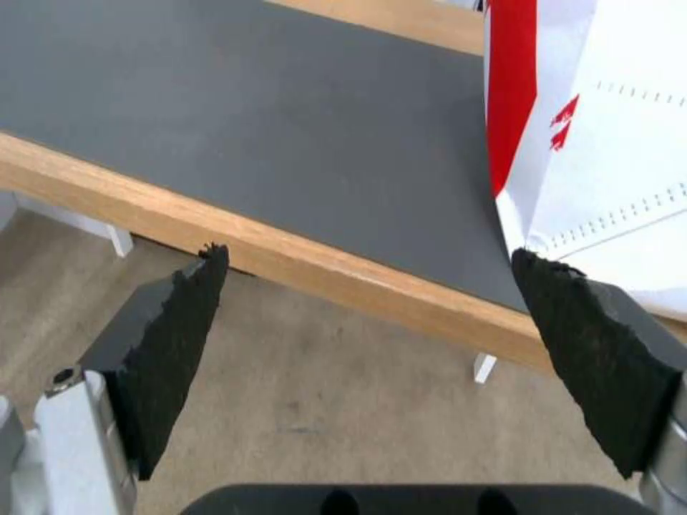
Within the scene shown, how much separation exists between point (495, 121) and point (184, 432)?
3.140 feet

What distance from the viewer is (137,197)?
253 millimetres

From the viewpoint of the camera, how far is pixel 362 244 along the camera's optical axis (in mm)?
251

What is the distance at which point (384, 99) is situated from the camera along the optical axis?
386mm

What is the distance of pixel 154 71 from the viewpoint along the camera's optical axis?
1.211 feet

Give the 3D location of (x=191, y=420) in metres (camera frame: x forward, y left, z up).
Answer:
(0.940, 0.423, -0.334)

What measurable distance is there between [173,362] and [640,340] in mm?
113

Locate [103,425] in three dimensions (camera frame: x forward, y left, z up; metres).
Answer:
(0.066, 0.047, -0.024)

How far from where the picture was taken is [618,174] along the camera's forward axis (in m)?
0.197

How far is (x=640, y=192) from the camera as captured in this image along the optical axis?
0.197 m

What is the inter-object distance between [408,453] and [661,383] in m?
1.006

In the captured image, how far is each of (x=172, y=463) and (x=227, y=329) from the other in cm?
34.0

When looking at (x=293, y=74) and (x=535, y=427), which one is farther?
(x=535, y=427)

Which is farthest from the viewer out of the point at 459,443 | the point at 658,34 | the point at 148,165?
the point at 459,443

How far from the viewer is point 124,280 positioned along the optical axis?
118.1 centimetres

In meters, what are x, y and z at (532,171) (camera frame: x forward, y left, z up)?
(0.224, -0.120, 0.042)

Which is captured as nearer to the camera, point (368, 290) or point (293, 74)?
point (368, 290)

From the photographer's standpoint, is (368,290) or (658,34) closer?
(658,34)

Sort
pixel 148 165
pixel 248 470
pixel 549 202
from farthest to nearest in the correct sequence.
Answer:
pixel 248 470 → pixel 148 165 → pixel 549 202

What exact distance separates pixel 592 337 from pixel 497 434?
1137 millimetres

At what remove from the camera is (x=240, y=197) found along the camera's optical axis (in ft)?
0.861

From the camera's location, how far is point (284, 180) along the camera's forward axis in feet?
0.920

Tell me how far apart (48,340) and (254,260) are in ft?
3.690
